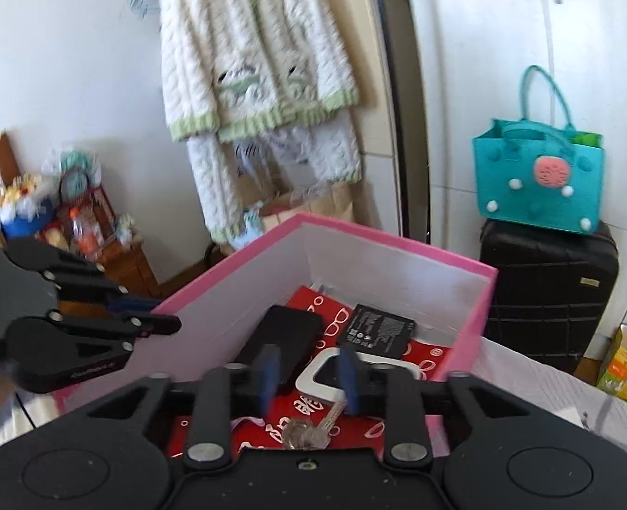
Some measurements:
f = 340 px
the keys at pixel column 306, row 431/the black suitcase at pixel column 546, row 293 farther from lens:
The black suitcase.
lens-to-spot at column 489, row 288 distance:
8.6 inches.
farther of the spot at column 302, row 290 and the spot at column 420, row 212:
The spot at column 420, row 212.
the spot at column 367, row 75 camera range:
40.2 inches.
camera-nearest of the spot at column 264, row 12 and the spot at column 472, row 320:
The spot at column 472, row 320.
